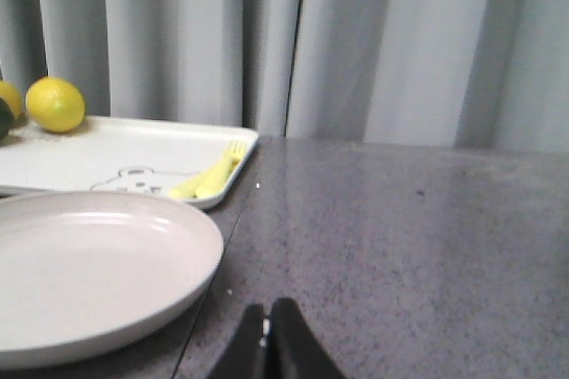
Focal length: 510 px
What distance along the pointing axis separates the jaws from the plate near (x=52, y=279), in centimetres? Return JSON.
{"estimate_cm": 19.0}
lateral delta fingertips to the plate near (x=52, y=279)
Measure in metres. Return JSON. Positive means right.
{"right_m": -0.139}
